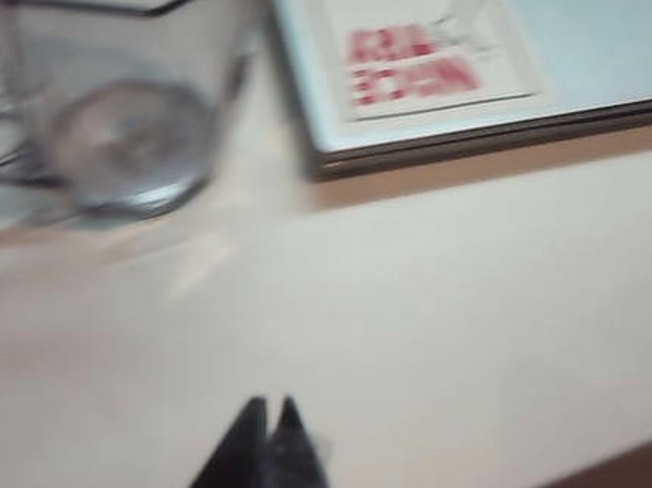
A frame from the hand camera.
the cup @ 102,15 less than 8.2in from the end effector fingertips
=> Yes.
